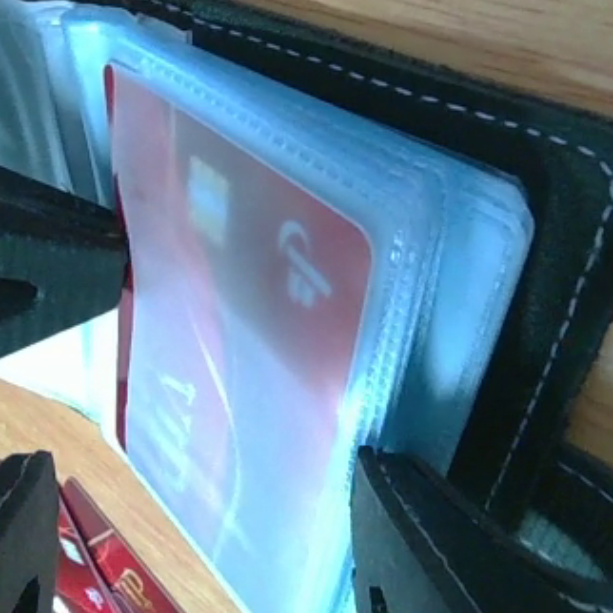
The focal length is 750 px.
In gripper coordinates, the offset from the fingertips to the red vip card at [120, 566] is 24 millimetres to the left, 111 millimetres down and 80 millimetres forward.
